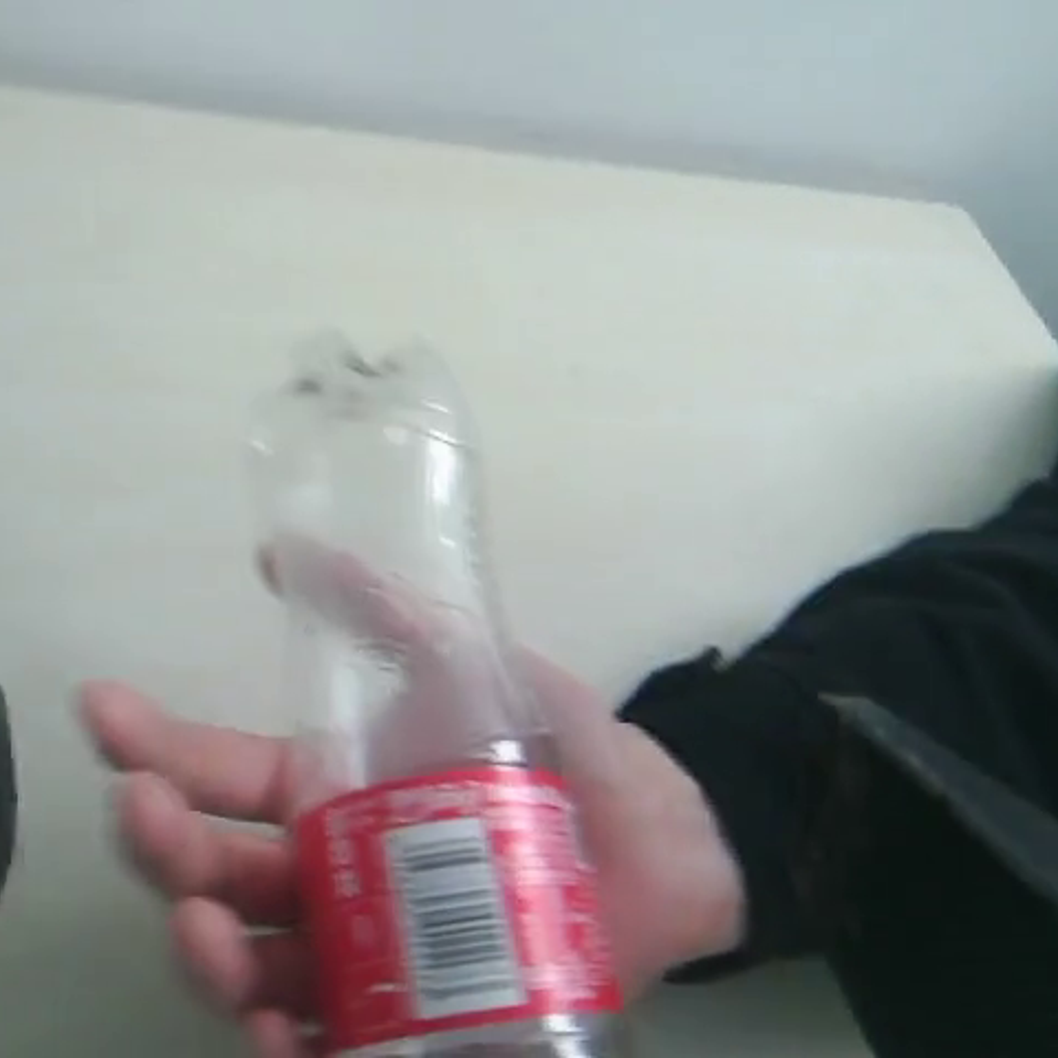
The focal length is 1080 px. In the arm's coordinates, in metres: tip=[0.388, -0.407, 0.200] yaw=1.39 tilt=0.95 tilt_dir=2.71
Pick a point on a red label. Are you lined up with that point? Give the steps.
Red label: at (448, 893)
Going straight down, the gripper lands at: (220, 935)
Gap right in the image ≈ 0.034 m
Gap up in the image ≈ 0.003 m
Image right, in the arm's axes = (cos(yaw), sin(yaw)) = (cos(1.39), sin(1.39)) = (0.180, 0.984)
Image up, in the arm's axes = (-sin(yaw), cos(yaw)) = (-0.984, 0.180)
Move = gap right · image right + gap up · image up = 0.034 · (0.180, 0.984) + 0.003 · (-0.984, 0.180) = (0.003, 0.034) m
Goal = tip + move = (0.388, -0.407) + (0.003, 0.034) = (0.391, -0.373) m
Length of the move = √(0.003² + 0.034²) = 0.034 m
Lined up (within 0.02 m)? 0.034 ≥ 0.02, so no
